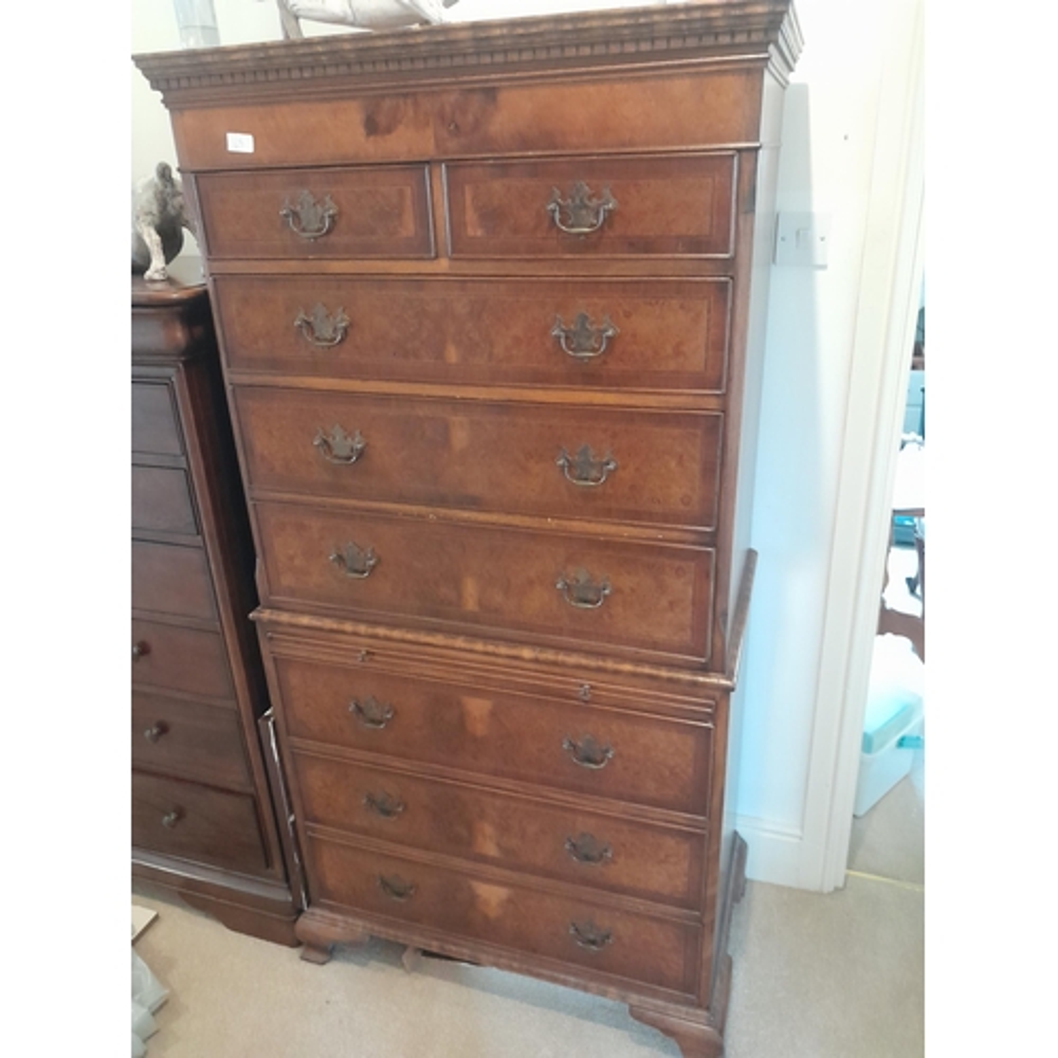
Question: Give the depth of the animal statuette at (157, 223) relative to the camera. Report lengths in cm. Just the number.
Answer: 207.5

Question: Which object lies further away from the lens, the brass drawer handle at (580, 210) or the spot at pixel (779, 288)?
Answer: spot at pixel (779, 288)

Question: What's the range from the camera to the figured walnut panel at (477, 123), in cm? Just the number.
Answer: 167.6

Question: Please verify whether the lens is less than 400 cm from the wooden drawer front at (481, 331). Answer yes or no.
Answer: yes

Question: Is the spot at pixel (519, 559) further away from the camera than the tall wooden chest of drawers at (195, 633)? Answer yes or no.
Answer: no

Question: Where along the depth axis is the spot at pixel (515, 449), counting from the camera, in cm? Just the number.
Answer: 183.1

